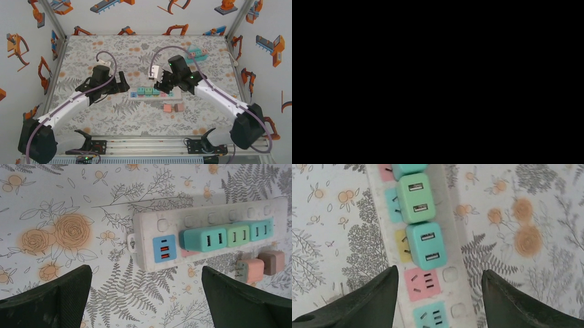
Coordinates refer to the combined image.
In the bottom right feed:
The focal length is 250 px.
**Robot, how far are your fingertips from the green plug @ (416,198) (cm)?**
My estimate: 8.6 centimeters.

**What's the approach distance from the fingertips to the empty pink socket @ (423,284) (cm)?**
I'd say 5.4 centimeters.

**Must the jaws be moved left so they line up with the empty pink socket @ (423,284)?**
yes

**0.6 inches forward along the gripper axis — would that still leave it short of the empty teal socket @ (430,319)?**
yes

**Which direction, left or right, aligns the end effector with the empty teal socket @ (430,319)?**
The empty teal socket @ (430,319)? left.

